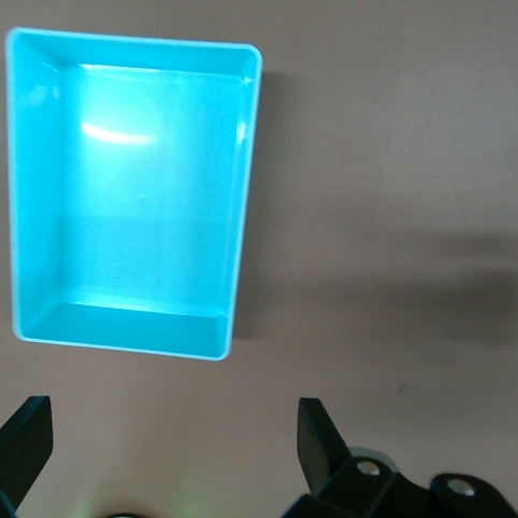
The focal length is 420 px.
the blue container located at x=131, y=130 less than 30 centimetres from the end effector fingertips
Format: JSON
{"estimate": false}
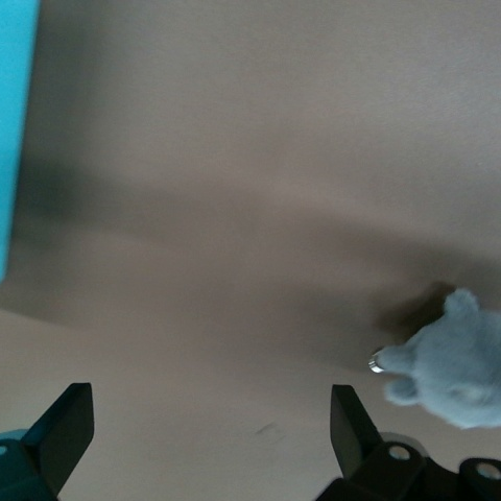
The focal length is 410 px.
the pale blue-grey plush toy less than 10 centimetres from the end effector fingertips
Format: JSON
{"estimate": false}
